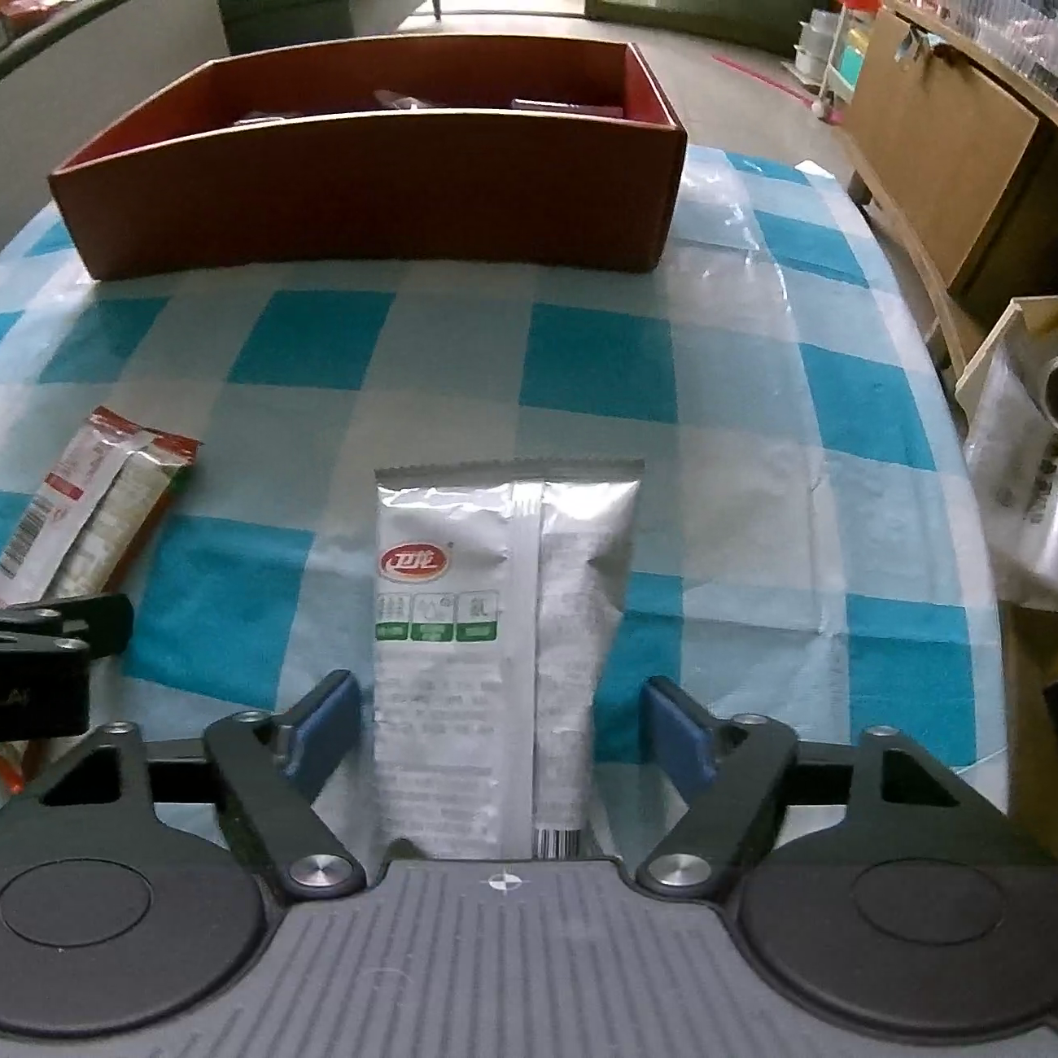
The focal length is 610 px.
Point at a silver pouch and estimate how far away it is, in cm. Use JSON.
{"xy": [498, 652], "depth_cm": 12.4}
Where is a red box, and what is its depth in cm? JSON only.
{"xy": [376, 188], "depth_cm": 20.5}
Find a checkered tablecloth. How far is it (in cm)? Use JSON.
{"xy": [604, 359], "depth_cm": 20.9}
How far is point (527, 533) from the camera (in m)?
0.132
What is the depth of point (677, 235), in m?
0.250
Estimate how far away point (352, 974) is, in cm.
4.1
